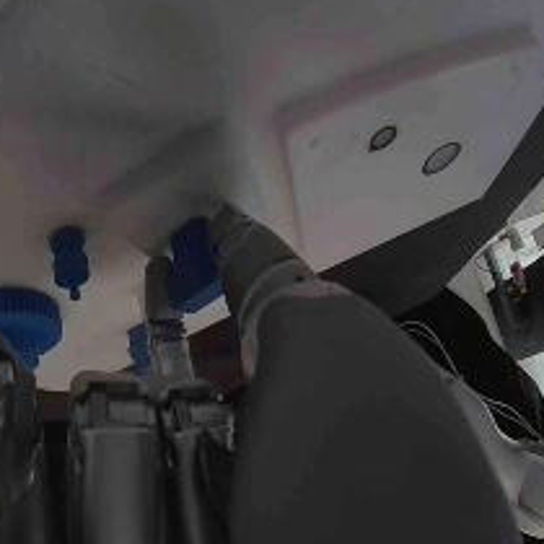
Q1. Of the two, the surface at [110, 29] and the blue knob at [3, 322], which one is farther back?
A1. blue knob at [3, 322]

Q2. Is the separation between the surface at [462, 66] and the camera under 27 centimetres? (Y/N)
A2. Y

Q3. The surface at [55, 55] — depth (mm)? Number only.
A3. 68

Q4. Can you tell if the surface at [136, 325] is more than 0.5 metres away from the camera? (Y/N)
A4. N

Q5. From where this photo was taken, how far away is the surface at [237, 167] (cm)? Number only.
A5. 12.8

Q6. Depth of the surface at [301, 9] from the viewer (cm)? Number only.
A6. 8.7

